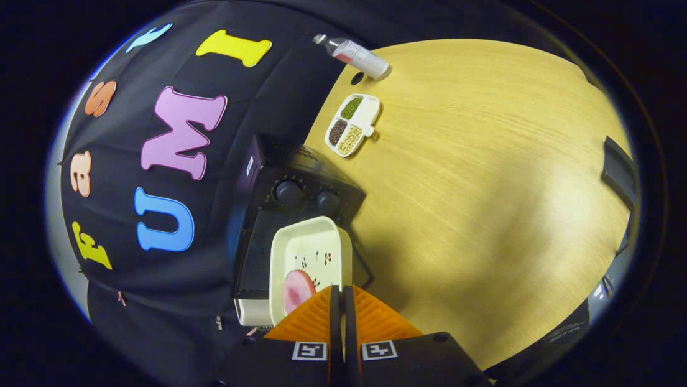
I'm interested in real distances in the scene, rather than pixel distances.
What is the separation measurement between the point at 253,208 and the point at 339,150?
25.4cm

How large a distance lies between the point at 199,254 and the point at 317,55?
1113 mm

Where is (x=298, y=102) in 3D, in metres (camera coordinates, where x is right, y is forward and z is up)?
(-0.172, 0.701, 0.406)

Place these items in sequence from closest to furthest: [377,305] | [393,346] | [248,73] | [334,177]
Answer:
1. [393,346]
2. [377,305]
3. [334,177]
4. [248,73]

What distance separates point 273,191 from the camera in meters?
0.259

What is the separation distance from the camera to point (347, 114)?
0.446 m

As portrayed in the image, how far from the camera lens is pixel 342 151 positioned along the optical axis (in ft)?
1.410

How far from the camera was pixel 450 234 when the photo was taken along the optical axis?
0.223 m

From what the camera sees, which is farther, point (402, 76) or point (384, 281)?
point (402, 76)

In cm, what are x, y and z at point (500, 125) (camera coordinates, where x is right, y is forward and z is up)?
(19.7, 18.4, 10.3)

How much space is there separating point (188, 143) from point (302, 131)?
45.2cm

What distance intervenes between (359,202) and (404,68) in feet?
1.107

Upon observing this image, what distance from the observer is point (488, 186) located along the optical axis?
0.637 feet

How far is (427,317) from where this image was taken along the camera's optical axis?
0.205m

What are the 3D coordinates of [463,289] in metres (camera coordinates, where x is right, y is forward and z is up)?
(0.143, 0.184, -0.127)

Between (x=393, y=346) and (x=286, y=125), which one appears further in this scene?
(x=286, y=125)

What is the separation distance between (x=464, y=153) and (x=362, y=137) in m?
0.207

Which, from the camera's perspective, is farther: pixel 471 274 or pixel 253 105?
pixel 253 105

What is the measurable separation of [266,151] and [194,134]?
0.544 metres

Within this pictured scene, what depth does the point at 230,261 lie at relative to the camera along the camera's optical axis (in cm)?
31.9

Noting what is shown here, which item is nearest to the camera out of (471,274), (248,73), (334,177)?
(471,274)

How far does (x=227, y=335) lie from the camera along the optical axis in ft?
1.932

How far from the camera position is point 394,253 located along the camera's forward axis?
0.285m
